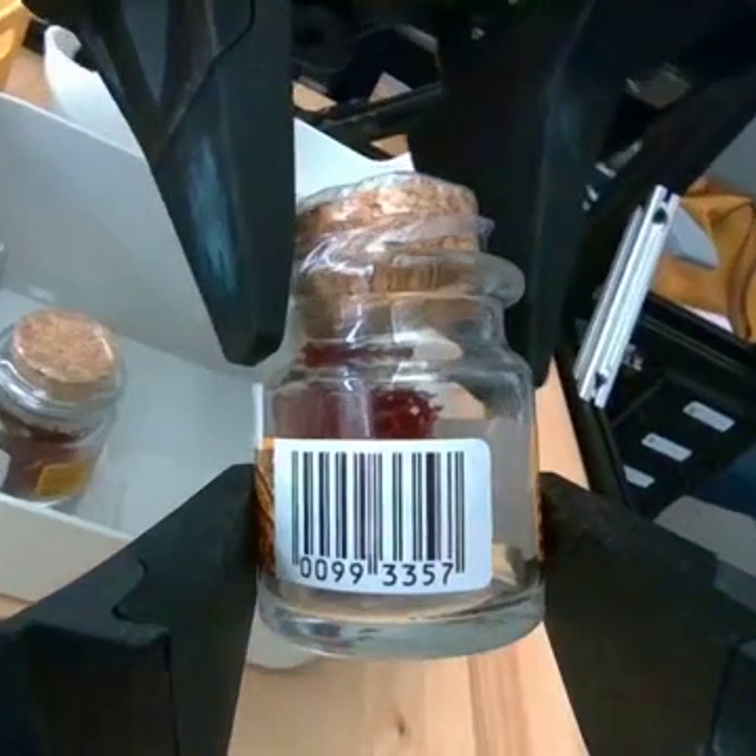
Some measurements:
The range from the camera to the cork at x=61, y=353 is 0.187 meters.
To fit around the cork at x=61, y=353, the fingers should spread 0.027 meters.
